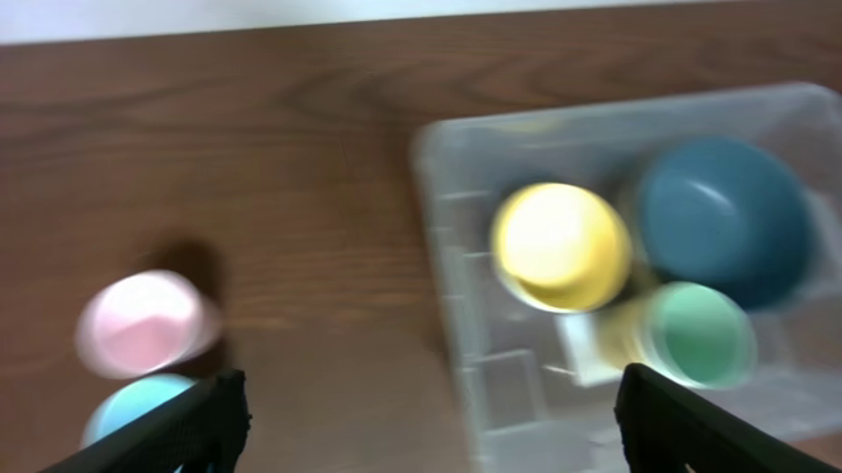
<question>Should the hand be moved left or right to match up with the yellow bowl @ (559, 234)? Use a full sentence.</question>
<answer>Relative to the end effector, the yellow bowl falls on the right.</answer>
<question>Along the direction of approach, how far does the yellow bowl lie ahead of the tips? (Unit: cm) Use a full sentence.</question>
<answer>Along the gripper's pointing direction, the yellow bowl lies ahead of the fingertips by 32.2 centimetres.</answer>
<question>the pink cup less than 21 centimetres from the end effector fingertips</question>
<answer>no</answer>
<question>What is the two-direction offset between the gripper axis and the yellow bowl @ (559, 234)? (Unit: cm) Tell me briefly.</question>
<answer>Move the gripper 13.8 centimetres right and 11.7 centimetres down.</answer>
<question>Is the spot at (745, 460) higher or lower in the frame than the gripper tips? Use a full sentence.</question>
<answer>In the frame, the spot at (745, 460) appears lower than the gripper tips.</answer>
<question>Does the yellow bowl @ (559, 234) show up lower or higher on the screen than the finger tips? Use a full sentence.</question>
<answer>The yellow bowl @ (559, 234) is higher in the 2D image.</answer>
